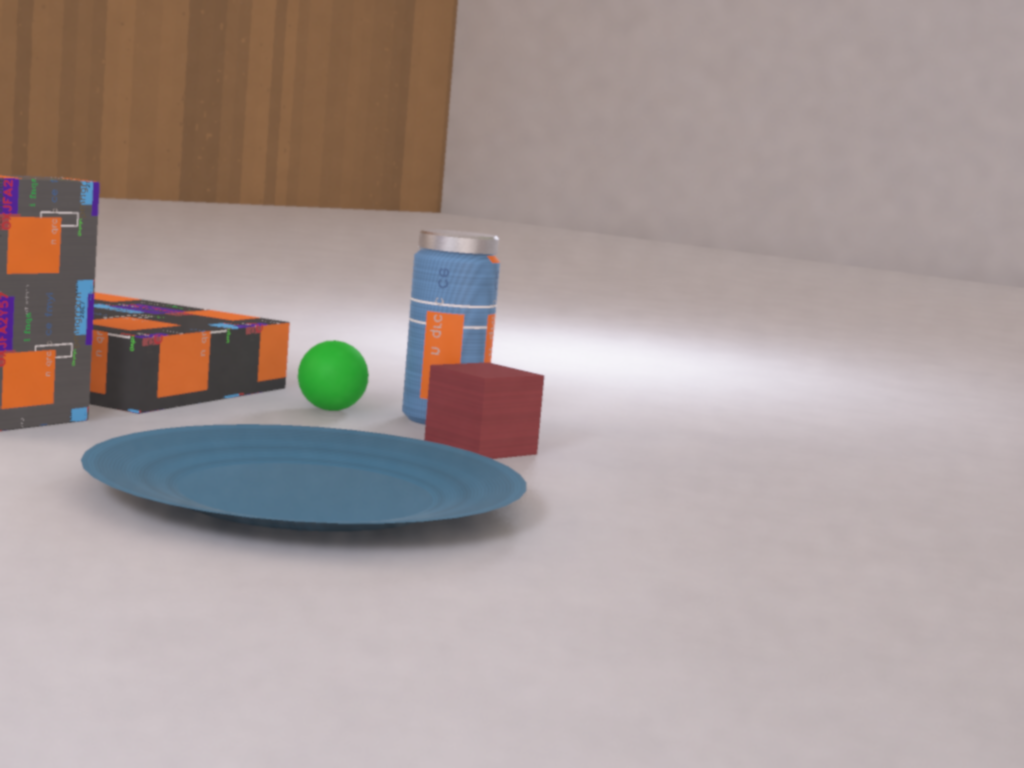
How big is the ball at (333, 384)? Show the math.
Physical span: about 5.5 cm
Endpoints: (333, 340), (333, 410)
Span in pixels = 410 - 340 = 70 px
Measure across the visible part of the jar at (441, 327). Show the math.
Physical span: about 6.6 cm
Endpoints: (409, 325), (493, 331)
Span in pixels = sqrt((493 - 409)^2 + (331 - 325)^2) = 84 px
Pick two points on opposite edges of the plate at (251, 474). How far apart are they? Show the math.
Physical span: about 25.7 cm
Endpoints: (82, 465), (526, 490)
Span in pixels = sqrt((526 - 82)^2 + (490 - 465)^2) = 445 px
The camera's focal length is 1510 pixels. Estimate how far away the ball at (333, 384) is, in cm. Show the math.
Distance = focal length * physical span / span in pixels = 1510 * 5.5 / 70 = 118.6 cm
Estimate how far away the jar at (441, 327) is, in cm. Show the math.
Distance = focal length * physical span / span in pixels = 1510 * 6.6 / 84 = 118.6 cm
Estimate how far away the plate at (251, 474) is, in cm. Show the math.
Distance = focal length * physical span / span in pixels = 1510 * 25.7 / 445 = 87.2 cm
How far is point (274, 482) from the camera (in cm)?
92.6
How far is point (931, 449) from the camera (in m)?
1.282
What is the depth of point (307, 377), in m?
1.185
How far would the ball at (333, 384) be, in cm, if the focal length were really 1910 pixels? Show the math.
Distance = focal length * physical span / span in pixels = 1910 * 5.5 / 70 = 150.1 cm
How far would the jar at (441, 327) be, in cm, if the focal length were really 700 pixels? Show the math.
Distance = focal length * physical span / span in pixels = 700 * 6.6 / 84 = 55.0 cm
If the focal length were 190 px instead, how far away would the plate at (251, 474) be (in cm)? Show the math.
Distance = focal length * physical span / span in pixels = 190 * 25.7 / 445 = 11.0 cm
